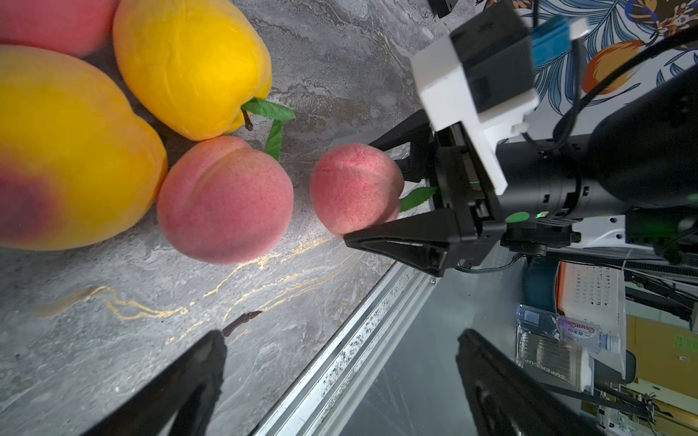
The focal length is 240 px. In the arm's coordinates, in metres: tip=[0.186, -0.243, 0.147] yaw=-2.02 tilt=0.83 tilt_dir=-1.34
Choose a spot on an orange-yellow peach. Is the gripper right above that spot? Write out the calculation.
Orange-yellow peach: pixel (64, 150)
Going straight down, the gripper lands at: (235, 274)
Error right in the image ≈ -0.083 m
Error up in the image ≈ 0.071 m
Image right, in the arm's axes = (cos(yaw), sin(yaw)) = (cos(-2.02), sin(-2.02)) = (-0.434, -0.901)
Image up, in the arm's axes = (-sin(yaw), cos(yaw)) = (0.901, -0.434)
Move = error right × image right + error up × image up = -0.083 × (-0.434, -0.901) + 0.071 × (0.901, -0.434) = (0.100, 0.044) m
Goal = tip + move = (0.186, -0.243) + (0.100, 0.044) = (0.286, -0.199) m
Distance to move = √(0.100² + 0.044²) = 0.109 m
Lined up (within 0.02 m)? 0.109 ≥ 0.02, so no
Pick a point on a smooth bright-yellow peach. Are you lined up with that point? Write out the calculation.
Smooth bright-yellow peach: pixel (192, 64)
Going straight down, the gripper lands at: (235, 274)
Error right in the image ≈ -0.041 m
Error up in the image ≈ 0.117 m
Image right, in the arm's axes = (cos(yaw), sin(yaw)) = (cos(-2.02), sin(-2.02)) = (-0.434, -0.901)
Image up, in the arm's axes = (-sin(yaw), cos(yaw)) = (0.901, -0.434)
Move = error right × image right + error up × image up = -0.041 × (-0.434, -0.901) + 0.117 × (0.901, -0.434) = (0.123, -0.014) m
Goal = tip + move = (0.186, -0.243) + (0.123, -0.014) = (0.309, -0.257) m
Distance to move = √(0.123² + (-0.014)²) = 0.124 m
Lined up (within 0.02 m)? 0.124 ≥ 0.02, so no
